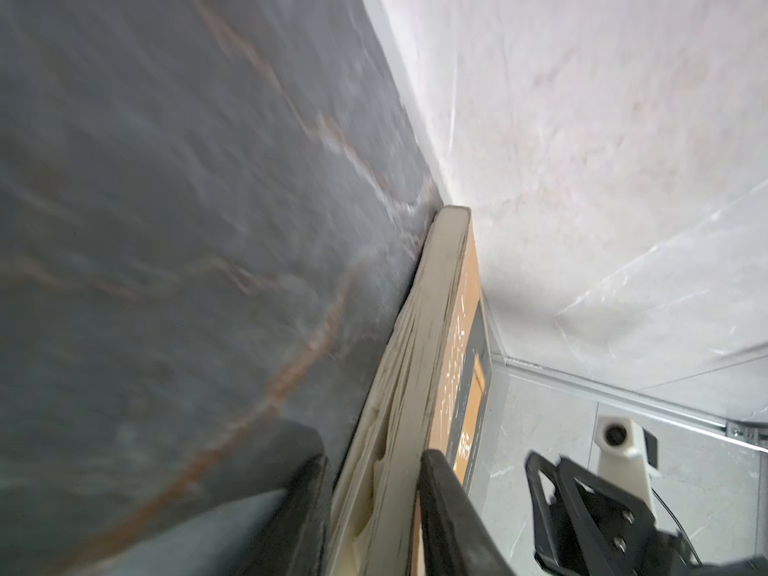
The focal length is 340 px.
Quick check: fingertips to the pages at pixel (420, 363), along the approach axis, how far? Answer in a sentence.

Measured along the approach axis, the fingertips are short of the pages at pixel (420, 363) by 0.026 m.

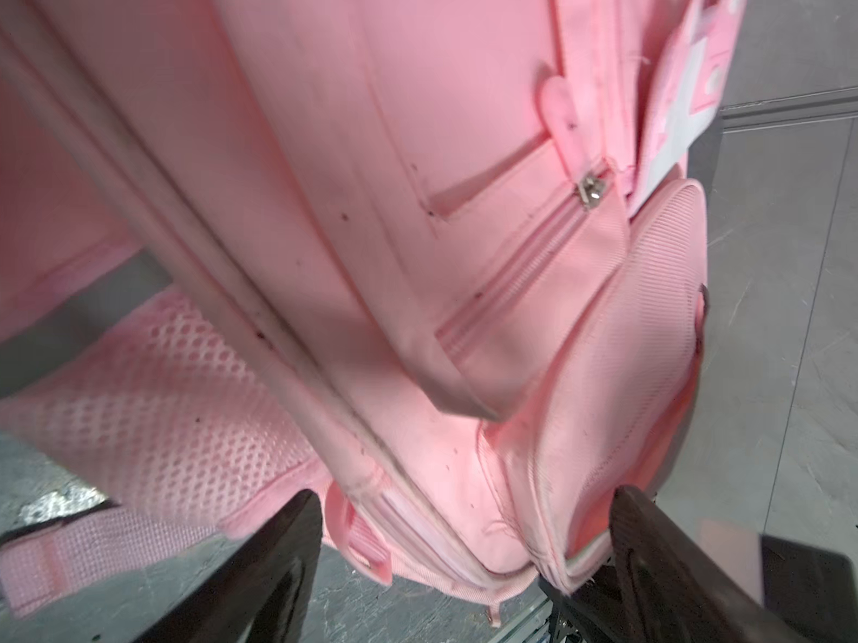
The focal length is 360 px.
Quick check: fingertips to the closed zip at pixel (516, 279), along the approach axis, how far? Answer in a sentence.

Measured along the approach axis, the fingertips are short of the closed zip at pixel (516, 279) by 0.035 m.

